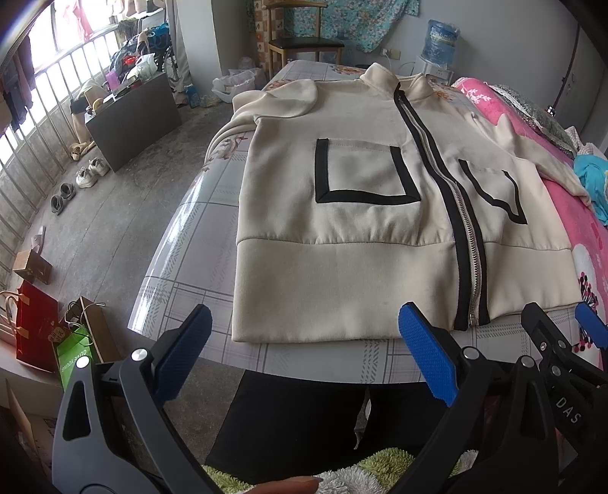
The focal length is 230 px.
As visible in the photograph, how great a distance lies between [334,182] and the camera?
0.260 m

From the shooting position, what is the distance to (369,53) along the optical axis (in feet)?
4.676

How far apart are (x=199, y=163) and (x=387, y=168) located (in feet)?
3.327

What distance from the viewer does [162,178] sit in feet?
3.191

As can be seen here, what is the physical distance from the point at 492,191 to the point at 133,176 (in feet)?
4.785

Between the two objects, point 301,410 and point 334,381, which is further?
point 301,410

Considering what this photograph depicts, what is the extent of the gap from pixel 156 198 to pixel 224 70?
3.734ft

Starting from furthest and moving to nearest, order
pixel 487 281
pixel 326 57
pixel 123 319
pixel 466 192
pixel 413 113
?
pixel 326 57 > pixel 123 319 > pixel 413 113 > pixel 466 192 > pixel 487 281

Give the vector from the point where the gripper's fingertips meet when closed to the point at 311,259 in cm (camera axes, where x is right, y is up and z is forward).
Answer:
(0.6, 2.0, 8.2)

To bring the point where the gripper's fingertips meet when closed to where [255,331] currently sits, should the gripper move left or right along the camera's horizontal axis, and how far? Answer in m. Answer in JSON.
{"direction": "left", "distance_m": 0.041}

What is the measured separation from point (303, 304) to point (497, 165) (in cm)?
37.6

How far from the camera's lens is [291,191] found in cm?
25.2

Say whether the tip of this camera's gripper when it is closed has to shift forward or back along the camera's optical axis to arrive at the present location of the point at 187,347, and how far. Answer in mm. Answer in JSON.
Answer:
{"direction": "back", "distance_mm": 50}

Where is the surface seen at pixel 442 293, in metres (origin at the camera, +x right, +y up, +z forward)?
(0.125, -0.047, 0.185)

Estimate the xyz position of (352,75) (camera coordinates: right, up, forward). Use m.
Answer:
(0.129, 0.460, 0.514)

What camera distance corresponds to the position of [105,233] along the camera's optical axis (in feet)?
2.658

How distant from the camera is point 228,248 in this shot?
22.2 centimetres

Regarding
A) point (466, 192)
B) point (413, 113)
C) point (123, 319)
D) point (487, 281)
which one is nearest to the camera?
point (487, 281)

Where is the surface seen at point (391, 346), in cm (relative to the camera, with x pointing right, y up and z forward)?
(7.2, -8.7, 17.4)

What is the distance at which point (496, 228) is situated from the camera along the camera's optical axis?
0.218 metres

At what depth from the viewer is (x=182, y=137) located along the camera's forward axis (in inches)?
45.55

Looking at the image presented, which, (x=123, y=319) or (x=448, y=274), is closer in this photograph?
(x=448, y=274)

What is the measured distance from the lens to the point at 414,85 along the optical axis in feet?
1.370

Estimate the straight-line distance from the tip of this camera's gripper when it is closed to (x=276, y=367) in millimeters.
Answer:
77

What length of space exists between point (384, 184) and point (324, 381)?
0.221 meters

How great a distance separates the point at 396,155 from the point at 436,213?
0.346ft

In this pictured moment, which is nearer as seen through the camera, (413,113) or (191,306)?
(191,306)
